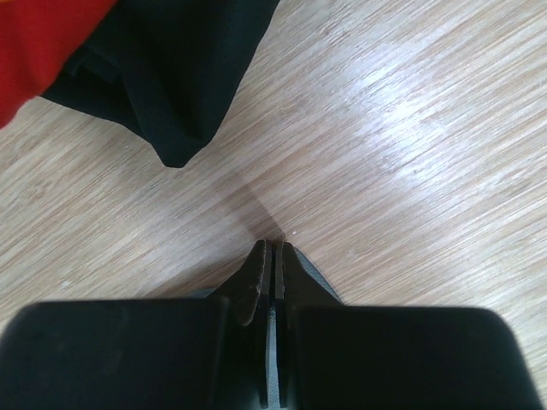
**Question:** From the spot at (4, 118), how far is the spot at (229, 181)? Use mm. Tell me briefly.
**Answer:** Roughly 72 millimeters in a straight line.

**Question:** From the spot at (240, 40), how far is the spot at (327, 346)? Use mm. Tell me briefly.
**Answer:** Roughly 93 millimeters in a straight line.

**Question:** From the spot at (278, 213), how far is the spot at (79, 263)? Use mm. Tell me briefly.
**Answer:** Roughly 89 millimeters in a straight line.

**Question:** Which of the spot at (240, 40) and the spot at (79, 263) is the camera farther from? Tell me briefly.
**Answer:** The spot at (79, 263) is deeper.

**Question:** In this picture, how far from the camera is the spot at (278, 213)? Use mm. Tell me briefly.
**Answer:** It's 147 millimeters away.

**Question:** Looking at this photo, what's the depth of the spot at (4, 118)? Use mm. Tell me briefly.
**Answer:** 95 millimeters, roughly.

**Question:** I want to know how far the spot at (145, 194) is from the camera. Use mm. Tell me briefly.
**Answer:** About 142 millimeters.

